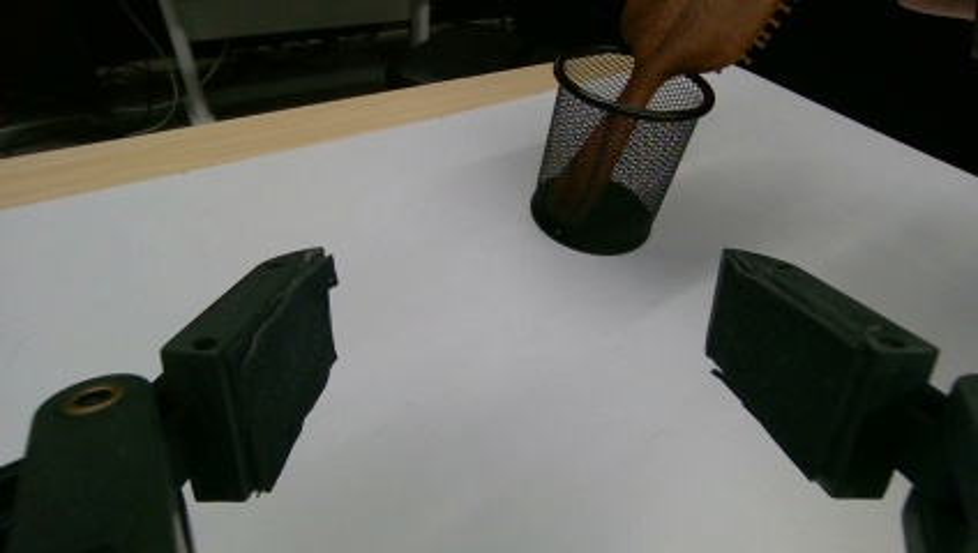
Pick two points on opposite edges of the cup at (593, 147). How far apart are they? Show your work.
True span: about 7.4 cm
Edge pixels: (550, 133), (673, 175)
Span in pixels = sqrt((673 - 550)^2 + (175 - 133)^2) = 130 px
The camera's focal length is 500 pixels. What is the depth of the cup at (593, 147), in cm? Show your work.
Distance = focal length * true span / span in pixels = 500 * 7.4 / 130 = 28.5 cm
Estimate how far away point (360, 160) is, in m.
0.364
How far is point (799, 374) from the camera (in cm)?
8.0
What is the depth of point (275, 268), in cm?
9.2
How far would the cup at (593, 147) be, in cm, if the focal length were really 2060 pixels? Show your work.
Distance = focal length * true span / span in pixels = 2060 * 7.4 / 130 = 117.3 cm
